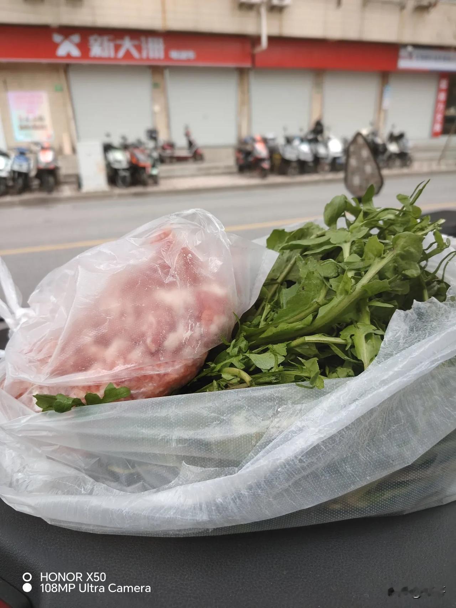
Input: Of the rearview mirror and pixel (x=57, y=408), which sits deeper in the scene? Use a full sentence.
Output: Of the rearview mirror and pixel (x=57, y=408), the one with the larger depth is the rearview mirror.
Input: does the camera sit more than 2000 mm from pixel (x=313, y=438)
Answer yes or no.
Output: No.
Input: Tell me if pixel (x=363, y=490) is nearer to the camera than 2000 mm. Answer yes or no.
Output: Yes.
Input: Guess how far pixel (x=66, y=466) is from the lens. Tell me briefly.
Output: Pixel (x=66, y=466) sits 969 mm from the camera.
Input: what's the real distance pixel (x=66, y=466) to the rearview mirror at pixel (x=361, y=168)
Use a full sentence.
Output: The actual distance between pixel (x=66, y=466) and the rearview mirror at pixel (x=361, y=168) is close to 874 mm.
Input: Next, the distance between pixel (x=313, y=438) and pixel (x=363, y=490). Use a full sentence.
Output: Measured point to point, pixel (x=313, y=438) and pixel (x=363, y=490) are 124 mm apart.
